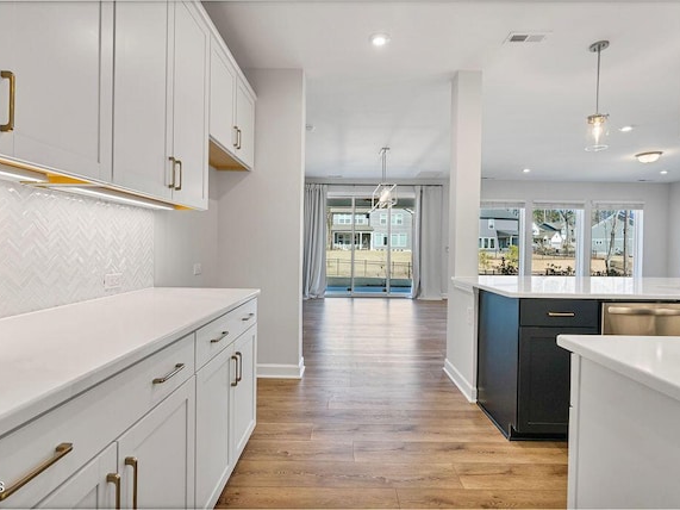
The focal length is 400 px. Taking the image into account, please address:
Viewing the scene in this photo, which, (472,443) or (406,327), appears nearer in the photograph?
(472,443)

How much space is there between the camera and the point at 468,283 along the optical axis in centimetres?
306

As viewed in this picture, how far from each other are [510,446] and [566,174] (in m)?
7.65

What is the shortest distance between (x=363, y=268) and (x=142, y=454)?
8287mm

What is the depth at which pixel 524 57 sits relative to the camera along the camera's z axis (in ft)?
10.6

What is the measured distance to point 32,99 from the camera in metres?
1.05

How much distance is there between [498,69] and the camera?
11.3ft

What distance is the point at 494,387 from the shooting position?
267cm

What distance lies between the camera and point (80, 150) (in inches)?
48.8

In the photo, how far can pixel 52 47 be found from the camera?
1.12 metres

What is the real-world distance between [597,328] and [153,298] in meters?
2.48

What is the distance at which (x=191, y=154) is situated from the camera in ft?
6.98

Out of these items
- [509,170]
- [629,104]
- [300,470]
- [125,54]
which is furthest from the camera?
[509,170]

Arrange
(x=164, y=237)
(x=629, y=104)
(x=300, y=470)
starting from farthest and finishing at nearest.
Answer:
(x=629, y=104) → (x=164, y=237) → (x=300, y=470)

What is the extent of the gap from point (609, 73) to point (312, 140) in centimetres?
362

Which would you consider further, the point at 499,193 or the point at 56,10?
the point at 499,193

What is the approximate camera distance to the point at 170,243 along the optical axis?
262 cm

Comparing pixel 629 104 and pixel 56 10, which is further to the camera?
pixel 629 104

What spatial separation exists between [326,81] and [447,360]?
2794 mm

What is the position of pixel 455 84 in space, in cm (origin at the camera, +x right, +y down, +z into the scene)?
(102, -150, 354)

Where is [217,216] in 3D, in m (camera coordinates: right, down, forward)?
(-1.04, -0.33, 3.44)

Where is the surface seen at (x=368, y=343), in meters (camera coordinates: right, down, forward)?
(0.34, 1.05, 4.76)

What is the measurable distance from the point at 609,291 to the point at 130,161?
2715mm
